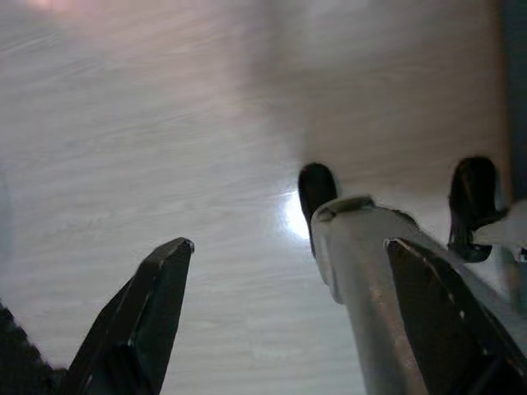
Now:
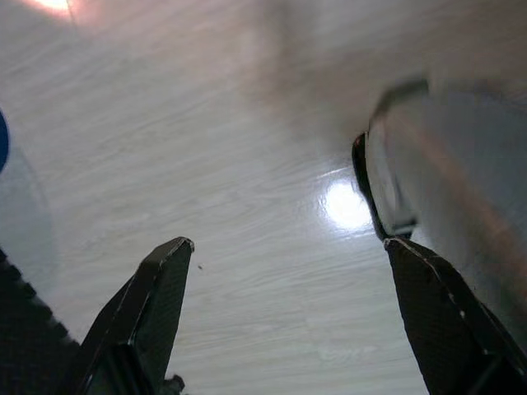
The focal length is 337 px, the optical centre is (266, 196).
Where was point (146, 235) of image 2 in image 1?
[105, 232]
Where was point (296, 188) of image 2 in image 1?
[247, 204]
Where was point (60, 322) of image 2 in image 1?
[7, 307]
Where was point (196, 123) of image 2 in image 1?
[163, 136]
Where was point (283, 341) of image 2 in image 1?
[222, 339]
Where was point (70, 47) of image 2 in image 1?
[49, 48]
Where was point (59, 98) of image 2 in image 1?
[32, 93]
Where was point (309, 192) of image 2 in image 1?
[258, 209]
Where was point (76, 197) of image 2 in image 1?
[38, 188]
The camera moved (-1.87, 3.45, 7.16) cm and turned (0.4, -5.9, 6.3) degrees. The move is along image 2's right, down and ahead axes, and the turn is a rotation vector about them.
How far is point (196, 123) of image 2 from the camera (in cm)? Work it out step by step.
In image 1: (163, 136)
Lens distortion: small
Without the rotation = (163, 136) rotated by (-0.4, 5.9, -6.3) degrees = (194, 149)
Parallax in y = 149 − 123 = 26 px
Pixels from centre = 149 − 196 = -47 px
Depth = (focal length × move down − pixels from centre × move ahead) / parallax = (337 × 3.45 − (-47) × 7.16) / 26 = (1162.65 − (-336.52)) / 26 = 1499.17 / 26 = 57.7 cm
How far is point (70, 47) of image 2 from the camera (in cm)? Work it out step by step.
In image 1: (49, 48)
Lens distortion: small
Without the rotation = (49, 48) rotated by (-0.4, 5.9, -6.3) degrees = (82, 81)
Parallax in y = 81 − 47 = 34 px
Pixels from centre = 81 − 196 = -115 px
Depth = (focal length × move down − pixels from centre × move ahead) / parallax = (337 × 3.45 − (-115) × 7.16) / 34 = (1162.65 − (-823.4)) / 34 = 1986.05 / 34 = 58.4 cm
